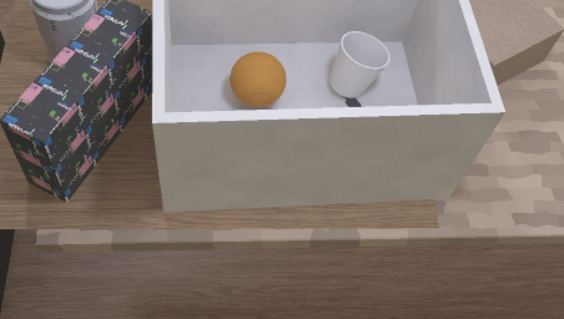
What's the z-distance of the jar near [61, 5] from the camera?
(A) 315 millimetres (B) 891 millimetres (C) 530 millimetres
B
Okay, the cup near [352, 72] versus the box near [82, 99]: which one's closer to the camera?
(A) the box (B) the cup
A
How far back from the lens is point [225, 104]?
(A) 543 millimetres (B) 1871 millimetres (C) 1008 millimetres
C
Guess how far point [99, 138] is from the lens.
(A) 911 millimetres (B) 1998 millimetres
A
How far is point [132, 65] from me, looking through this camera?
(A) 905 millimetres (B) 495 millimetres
A
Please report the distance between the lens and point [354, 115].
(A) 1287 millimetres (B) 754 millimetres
B
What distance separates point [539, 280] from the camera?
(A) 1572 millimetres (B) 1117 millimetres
A
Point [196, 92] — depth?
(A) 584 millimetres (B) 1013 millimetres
B
